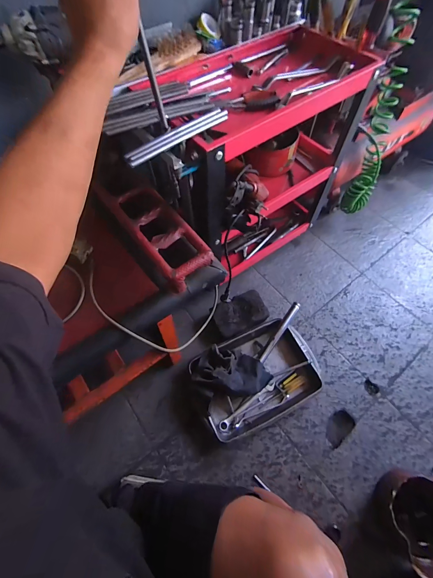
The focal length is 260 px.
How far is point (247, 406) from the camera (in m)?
0.739
